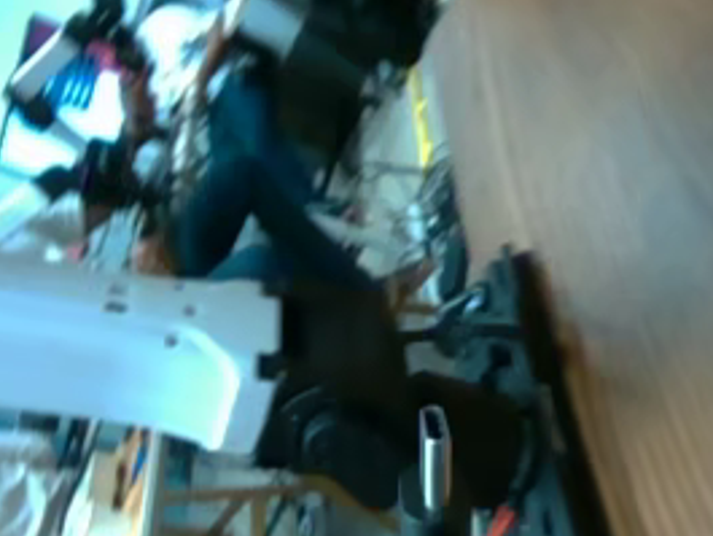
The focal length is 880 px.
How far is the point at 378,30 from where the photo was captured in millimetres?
3542

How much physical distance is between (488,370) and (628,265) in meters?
0.097

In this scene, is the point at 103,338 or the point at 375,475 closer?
the point at 103,338

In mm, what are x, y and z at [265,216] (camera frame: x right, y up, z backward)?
(-201, 112, -2052)

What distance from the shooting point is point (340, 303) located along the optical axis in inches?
16.16

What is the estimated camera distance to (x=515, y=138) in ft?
2.052

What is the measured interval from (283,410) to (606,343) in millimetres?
176

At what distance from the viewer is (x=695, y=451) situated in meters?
0.359

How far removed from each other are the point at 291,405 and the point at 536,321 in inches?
7.32

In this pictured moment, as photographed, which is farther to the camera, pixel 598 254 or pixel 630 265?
pixel 598 254

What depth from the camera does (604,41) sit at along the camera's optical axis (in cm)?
55.3

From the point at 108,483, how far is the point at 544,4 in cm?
139.7

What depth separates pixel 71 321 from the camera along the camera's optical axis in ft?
1.172

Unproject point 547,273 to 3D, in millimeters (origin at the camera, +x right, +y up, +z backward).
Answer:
(117, -4, -523)

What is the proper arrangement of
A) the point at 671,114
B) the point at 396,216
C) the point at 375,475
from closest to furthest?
the point at 375,475 < the point at 671,114 < the point at 396,216

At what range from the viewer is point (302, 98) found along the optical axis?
11.446 ft

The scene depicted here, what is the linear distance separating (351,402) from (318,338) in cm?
3.2

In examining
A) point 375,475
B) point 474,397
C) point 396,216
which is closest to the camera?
point 375,475

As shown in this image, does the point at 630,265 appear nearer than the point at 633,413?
No

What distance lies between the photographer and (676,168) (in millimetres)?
439

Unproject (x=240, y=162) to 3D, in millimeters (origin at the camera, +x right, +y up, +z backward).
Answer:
(-254, 234, -2055)

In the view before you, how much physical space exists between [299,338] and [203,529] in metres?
2.088

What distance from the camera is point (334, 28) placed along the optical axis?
350.4 cm
